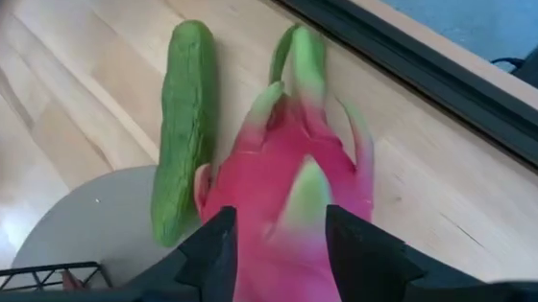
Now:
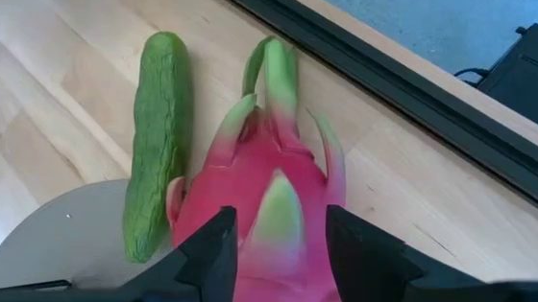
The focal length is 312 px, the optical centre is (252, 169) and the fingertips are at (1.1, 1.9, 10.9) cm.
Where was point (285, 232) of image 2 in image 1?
[315, 217]
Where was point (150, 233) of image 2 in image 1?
[177, 218]
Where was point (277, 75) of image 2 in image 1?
[304, 63]
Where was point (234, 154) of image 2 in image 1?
[264, 141]
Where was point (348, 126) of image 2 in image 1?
[377, 113]
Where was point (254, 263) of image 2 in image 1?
[282, 247]
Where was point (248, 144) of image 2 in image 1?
[276, 131]
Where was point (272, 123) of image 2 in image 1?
[300, 110]
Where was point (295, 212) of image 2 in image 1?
[326, 197]
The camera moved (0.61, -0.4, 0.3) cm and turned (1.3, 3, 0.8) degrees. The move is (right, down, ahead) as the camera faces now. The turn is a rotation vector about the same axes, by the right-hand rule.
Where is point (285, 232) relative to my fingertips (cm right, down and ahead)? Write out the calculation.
Same point in image 1: (315, 217)
Lens distortion: small
Without the rotation = (315, 217) rotated by (-1.3, -3, -0.8) degrees = (299, 223)
Parallax in x = 299 - 285 = 14 px
Pixels from centre = 299 - 252 = 47 px
Depth = (focal length * move right - pixels from centre * move ahead) / parallax = (312 * 0.61 - 47 * 0.3) / 14 = (190.32 - 14.1) / 14 = 176.22 / 14 = 12.6 cm
Right of the camera = (x - centre x) * depth / focal length = (285 - 252) * 12.6 / 312 = 1.3 cm
Down from the camera = (y - centre y) * depth / focal length = (232 - 169) * 12.6 / 312 = 2.5 cm
From the fingertips = (right, down, depth) - fingertips = (1.3, 2.5, 12.6) - (1.1, 1.9, 10.9) = (0.2, 0.6, 1.7) cm
Would the fingertips close on that exact spot? maybe
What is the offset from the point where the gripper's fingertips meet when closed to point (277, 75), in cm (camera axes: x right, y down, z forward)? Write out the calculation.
Same point in image 1: (304, 63)
Lens distortion: small
Without the rotation = (304, 63) rotated by (-1.3, -3, -0.8) degrees = (286, 71)
Parallax in x = 286 - 277 = 9 px, too small to triangulate
Depth: about 18.1 cm
Right of the camera = (x - centre x) * depth / focal length = (277 - 252) * 18.1 / 312 = 1.5 cm
Down from the camera = (y - centre y) * depth / focal length = (75 - 169) * 18.1 / 312 = -5.5 cm
From the fingertips = (right, down, depth) - fingertips = (1.5, -5.5, 18.1) - (1.1, 1.9, 10.9) = (0.4, -7.4, 7.2) cm
Would the fingertips close on that exact spot? no
